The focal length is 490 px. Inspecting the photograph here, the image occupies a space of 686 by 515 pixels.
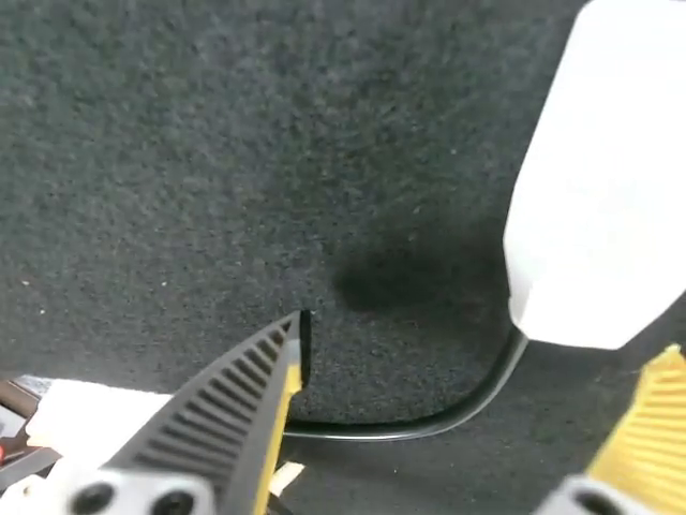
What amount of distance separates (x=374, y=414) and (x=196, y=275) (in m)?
0.080

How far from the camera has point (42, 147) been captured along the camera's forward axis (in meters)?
0.115

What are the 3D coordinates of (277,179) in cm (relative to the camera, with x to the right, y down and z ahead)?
(-1.2, -1.6, 10.7)

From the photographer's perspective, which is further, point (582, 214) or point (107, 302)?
point (107, 302)

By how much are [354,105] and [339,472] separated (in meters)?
0.170

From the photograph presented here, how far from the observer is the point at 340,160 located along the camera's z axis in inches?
3.97

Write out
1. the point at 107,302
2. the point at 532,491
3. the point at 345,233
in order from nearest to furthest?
the point at 345,233
the point at 107,302
the point at 532,491

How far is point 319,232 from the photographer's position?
0.116 meters

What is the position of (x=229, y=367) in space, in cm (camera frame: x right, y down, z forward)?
(-2.1, 2.4, 10.0)

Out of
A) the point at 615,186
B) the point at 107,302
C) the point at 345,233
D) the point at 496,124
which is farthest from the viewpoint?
the point at 107,302

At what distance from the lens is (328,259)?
121mm

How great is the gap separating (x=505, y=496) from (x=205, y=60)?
19.0 cm

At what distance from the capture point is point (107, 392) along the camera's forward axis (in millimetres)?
190

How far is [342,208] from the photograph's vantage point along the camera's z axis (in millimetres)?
109

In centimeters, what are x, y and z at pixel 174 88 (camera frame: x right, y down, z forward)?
(-3.1, -3.3, 9.8)

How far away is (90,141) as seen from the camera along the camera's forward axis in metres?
0.111

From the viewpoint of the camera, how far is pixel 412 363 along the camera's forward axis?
14.5cm

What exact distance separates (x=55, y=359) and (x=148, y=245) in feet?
0.281

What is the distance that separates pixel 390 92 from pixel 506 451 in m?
0.135

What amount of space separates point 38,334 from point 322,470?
0.411 feet

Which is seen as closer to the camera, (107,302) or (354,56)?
(354,56)

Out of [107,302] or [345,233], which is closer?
[345,233]

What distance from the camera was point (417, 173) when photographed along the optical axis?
0.326 ft
